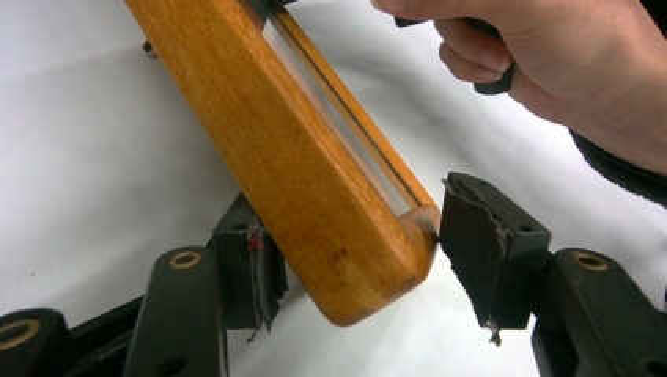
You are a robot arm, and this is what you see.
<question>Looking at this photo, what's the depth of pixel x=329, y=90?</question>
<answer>It's 16 cm away.</answer>
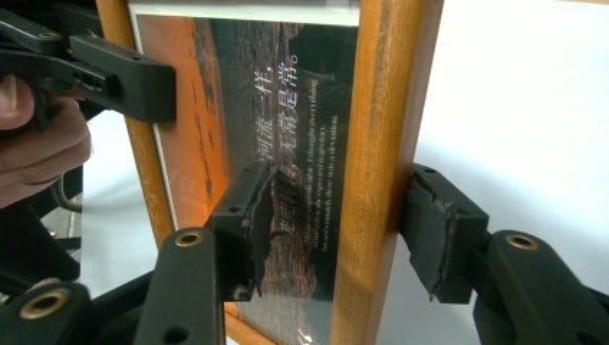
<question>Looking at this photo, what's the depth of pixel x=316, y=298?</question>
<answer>It's 10 cm away.</answer>
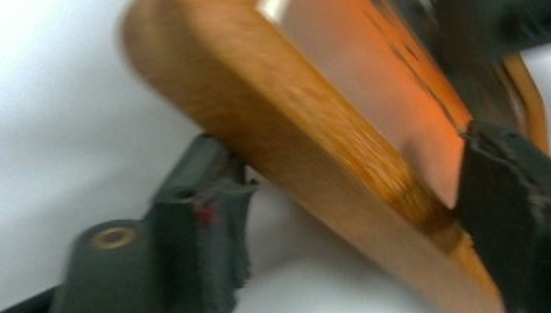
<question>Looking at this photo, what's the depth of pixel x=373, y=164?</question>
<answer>It's 9 cm away.</answer>
